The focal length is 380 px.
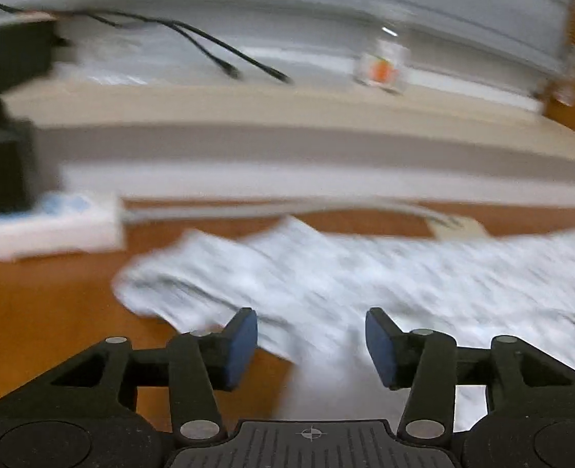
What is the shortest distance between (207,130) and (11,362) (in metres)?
0.239

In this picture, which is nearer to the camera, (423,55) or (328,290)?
(328,290)

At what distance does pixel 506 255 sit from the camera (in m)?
0.294

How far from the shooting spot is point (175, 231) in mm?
295

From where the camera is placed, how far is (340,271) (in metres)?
0.254

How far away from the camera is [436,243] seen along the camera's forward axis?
1.000 feet

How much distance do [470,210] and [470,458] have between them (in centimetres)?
39.1

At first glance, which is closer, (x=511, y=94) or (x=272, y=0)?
(x=272, y=0)

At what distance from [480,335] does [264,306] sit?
0.441ft

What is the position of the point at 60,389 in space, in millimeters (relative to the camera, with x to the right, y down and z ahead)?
(-49, 33, 66)

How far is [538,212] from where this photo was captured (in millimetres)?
426

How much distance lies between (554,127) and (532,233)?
0.528ft

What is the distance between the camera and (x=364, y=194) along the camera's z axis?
38.2 centimetres

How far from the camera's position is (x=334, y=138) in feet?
1.135

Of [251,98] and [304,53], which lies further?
[304,53]

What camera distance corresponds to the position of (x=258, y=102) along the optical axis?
27.2cm

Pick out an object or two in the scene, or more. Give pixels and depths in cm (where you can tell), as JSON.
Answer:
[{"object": "window ledge", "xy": [304, 114]}, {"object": "white garment", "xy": [407, 283], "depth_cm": 25.1}, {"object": "small jar", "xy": [381, 68], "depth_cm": 32.8}, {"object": "white power strip", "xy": [53, 224], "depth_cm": 24.2}]

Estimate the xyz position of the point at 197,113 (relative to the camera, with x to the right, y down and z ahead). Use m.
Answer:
(-0.067, -0.087, 0.266)
